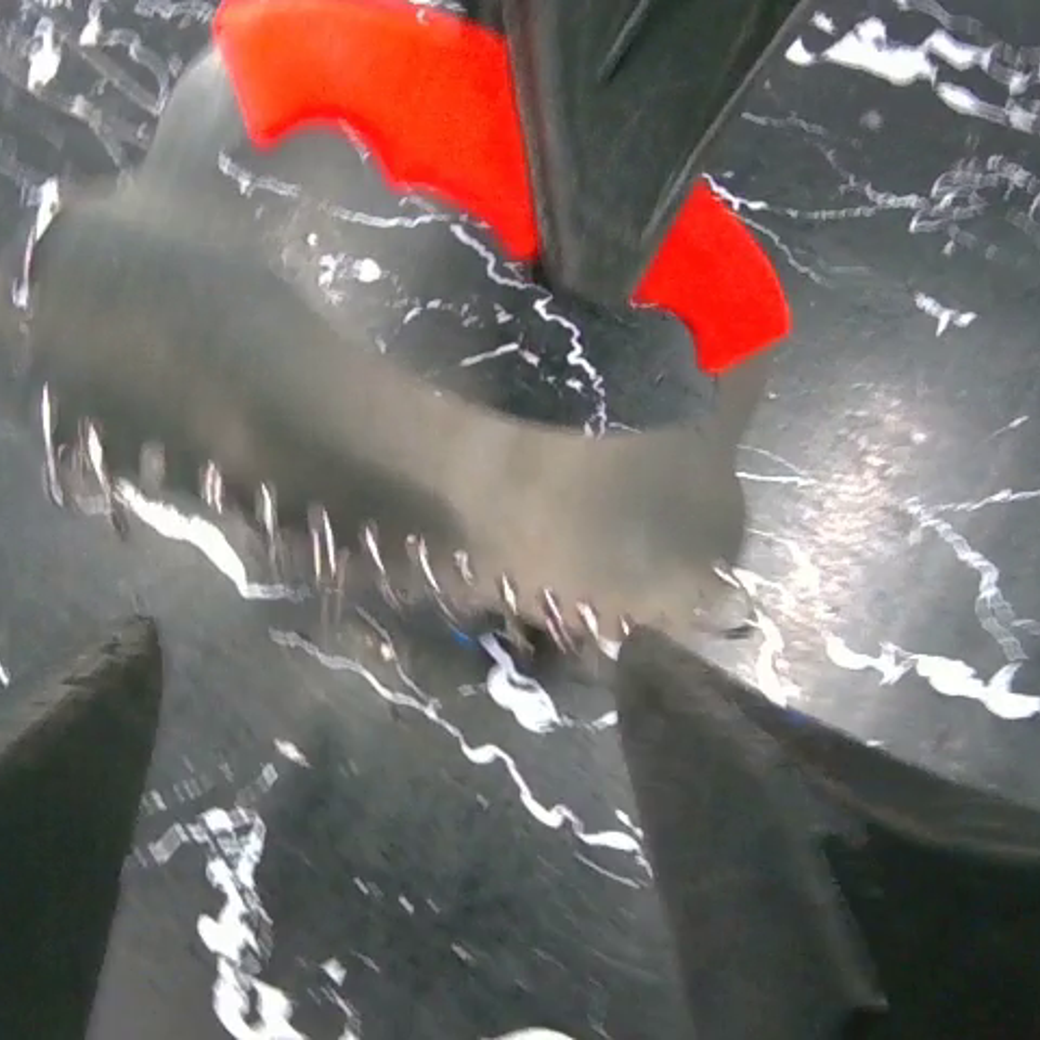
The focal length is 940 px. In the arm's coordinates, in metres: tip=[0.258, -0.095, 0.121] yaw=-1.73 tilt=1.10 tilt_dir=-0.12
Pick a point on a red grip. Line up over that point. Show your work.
Red grip: at (380, 66)
Spot straight below the gripper: (418, 681)
Gap right in the image ≈ 0.001 m
Gap up in the image ≈ 0.085 m
Image right, in the arm's axes = (cos(yaw), sin(yaw)) = (cos(-1.73), sin(-1.73)) = (-0.159, -0.987)
Image up, in the arm's axes = (-sin(yaw), cos(yaw)) = (0.987, -0.159)
Move = gap right · image right + gap up · image up = 0.001 · (-0.159, -0.987) + 0.085 · (0.987, -0.159) = (0.084, -0.015) m
Target = tip + move = (0.258, -0.095) + (0.084, -0.015) = (0.342, -0.110) m
Distance to move = √(0.084² + (-0.015)²) = 0.085 m
Lined up already (within 0.02 m)? 0.085 ≥ 0.02, so no
